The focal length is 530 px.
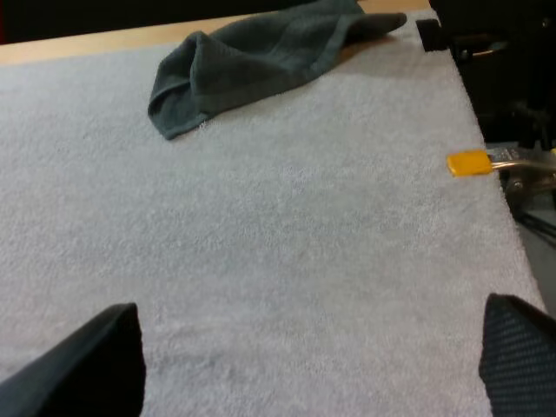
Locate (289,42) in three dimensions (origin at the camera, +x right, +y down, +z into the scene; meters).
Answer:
(0.006, -0.200, 0.609)

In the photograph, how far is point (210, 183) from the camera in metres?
0.50

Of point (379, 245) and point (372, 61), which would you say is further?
point (372, 61)

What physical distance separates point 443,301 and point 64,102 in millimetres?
489

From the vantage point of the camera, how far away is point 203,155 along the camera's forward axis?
531mm

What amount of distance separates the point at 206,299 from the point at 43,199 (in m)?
0.22

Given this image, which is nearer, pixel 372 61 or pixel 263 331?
pixel 263 331

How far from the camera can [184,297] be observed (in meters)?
0.42

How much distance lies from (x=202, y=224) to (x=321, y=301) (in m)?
0.14

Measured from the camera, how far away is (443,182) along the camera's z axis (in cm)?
46.4

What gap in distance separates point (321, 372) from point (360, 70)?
360 millimetres

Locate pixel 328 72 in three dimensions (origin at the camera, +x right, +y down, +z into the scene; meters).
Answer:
(0.050, -0.162, 0.597)

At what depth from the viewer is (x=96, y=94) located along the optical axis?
0.63 metres

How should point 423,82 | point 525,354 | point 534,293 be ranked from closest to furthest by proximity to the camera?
point 525,354, point 534,293, point 423,82

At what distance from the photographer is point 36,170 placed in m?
0.56

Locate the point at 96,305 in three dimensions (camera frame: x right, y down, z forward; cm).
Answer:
(-14.9, 7.1, 42.4)

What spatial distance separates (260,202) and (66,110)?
0.952ft

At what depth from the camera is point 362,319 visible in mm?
380

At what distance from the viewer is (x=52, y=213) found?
0.51 m

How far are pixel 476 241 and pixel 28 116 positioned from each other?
20.16 inches

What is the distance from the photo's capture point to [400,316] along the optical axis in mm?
375

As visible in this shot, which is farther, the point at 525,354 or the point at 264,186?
the point at 264,186

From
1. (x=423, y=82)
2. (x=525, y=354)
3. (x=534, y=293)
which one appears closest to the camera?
(x=525, y=354)
